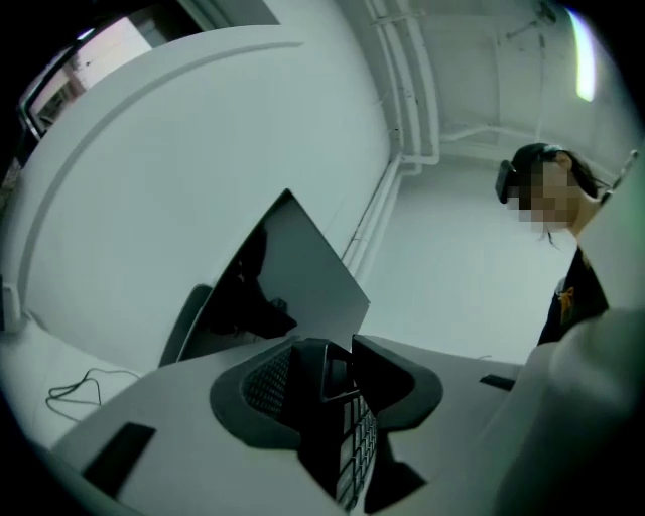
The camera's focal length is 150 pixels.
Camera distance of the spot at (331, 296), in cm? No need to be exact.
Depth: 41 centimetres.
Determine whether the spot at (403, 198) or the spot at (256, 210) is closer to the camera.
That would be the spot at (256, 210).
From this vantage point, how far off is the spot at (403, 244), in cm? No need to be exact.
About 116 centimetres from the camera.
Determine whether the spot at (454, 259) is positioned farther from the camera than the spot at (252, 154). Answer yes or no.
Yes
Estimate how far from the lens the spot at (403, 262) is. (Unit: cm) No need to be exact.
Its depth is about 109 centimetres.
Measure the spot at (256, 210) to the spot at (403, 262), straight line. (Unit: cm) No need to be exact.
About 105 centimetres apart.
